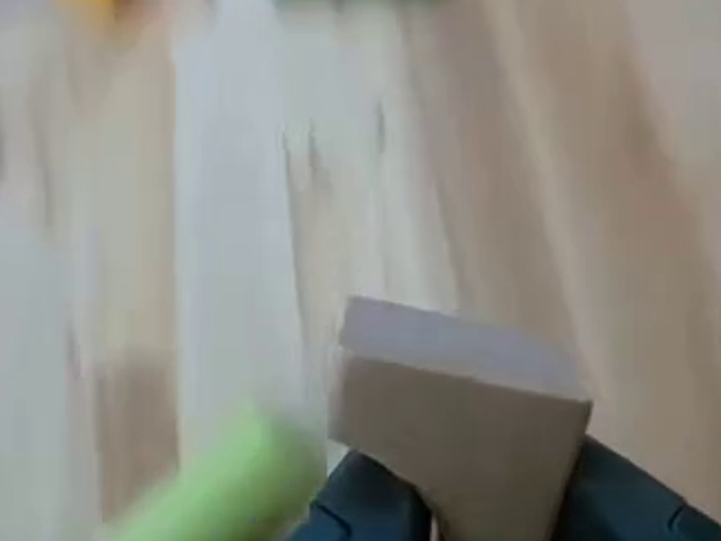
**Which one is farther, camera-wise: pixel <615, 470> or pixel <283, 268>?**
pixel <283, 268>

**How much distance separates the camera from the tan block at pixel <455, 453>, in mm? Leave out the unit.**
80

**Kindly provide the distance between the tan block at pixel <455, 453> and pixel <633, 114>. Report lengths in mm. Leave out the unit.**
197

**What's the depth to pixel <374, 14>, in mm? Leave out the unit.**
293

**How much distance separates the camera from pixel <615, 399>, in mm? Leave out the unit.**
203

